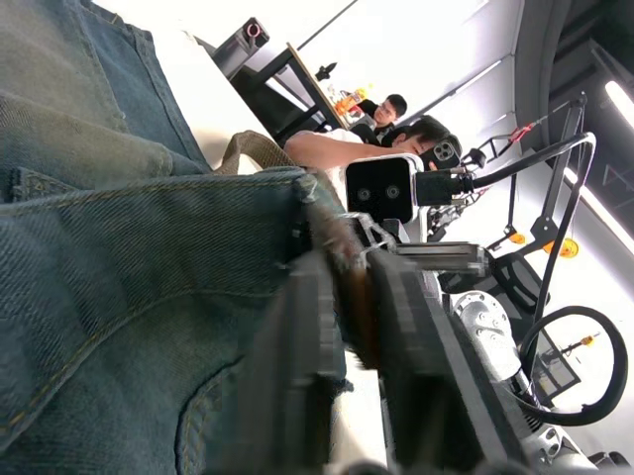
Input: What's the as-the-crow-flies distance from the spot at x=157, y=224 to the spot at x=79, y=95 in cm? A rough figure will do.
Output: 16
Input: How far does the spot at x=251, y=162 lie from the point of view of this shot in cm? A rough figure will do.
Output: 40
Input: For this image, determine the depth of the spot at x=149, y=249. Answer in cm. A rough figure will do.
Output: 13
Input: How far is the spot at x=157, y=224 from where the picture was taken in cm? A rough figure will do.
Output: 13
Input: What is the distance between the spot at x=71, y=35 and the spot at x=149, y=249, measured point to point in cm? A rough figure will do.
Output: 22
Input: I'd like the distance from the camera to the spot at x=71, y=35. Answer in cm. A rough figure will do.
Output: 26
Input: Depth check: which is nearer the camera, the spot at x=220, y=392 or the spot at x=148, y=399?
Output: spot at x=148, y=399
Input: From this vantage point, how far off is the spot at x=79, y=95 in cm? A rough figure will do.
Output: 23
